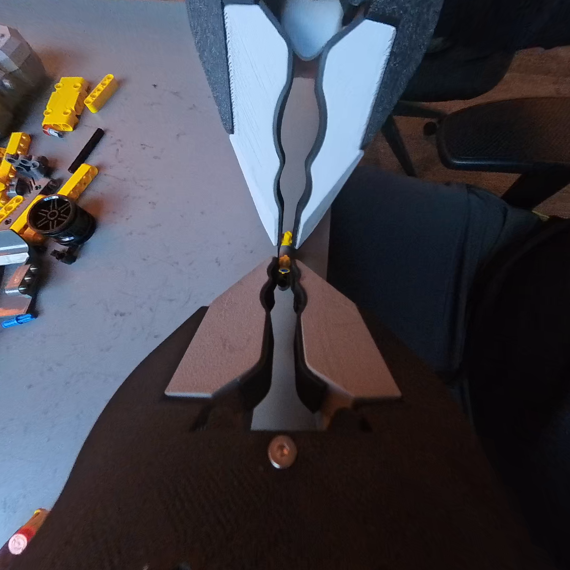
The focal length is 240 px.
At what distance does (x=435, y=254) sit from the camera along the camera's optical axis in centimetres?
26.0

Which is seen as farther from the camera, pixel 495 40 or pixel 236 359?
pixel 495 40

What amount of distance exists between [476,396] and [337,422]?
222 millimetres

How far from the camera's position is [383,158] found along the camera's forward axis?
1007mm

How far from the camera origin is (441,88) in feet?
1.920

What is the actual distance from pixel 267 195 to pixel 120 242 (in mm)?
122

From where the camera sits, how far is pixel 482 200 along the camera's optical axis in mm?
284

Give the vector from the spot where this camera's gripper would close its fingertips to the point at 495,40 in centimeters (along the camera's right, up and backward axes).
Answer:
(17.7, 19.0, -4.8)

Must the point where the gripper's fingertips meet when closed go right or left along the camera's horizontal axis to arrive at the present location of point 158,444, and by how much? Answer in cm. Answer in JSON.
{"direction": "left", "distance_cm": 2.8}

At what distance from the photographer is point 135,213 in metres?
0.183

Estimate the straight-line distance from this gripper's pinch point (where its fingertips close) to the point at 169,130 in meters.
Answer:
0.166

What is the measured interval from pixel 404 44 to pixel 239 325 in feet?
0.404

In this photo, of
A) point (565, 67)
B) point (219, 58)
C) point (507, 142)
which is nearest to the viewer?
point (219, 58)

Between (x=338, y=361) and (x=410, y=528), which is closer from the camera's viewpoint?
(x=410, y=528)

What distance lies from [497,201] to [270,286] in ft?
1.088

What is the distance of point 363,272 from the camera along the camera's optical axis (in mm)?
268

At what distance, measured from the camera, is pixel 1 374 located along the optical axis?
0.149 m

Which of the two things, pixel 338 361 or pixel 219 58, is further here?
pixel 219 58

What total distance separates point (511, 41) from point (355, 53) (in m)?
0.226

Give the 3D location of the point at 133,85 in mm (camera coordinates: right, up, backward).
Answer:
(-142, 188, -225)

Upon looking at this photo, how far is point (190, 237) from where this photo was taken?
0.580 feet

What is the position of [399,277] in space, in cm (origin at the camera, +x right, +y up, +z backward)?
(12.4, 0.9, -25.9)

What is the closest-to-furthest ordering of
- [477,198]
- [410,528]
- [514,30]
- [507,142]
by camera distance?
[410,528], [514,30], [507,142], [477,198]

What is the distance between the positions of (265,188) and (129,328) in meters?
0.125

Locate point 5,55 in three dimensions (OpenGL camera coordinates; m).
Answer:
(-0.225, 0.184, -0.192)

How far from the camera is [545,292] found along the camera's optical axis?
0.185 metres

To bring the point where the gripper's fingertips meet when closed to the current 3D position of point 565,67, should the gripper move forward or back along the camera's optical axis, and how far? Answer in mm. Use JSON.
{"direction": "forward", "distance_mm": 1001}
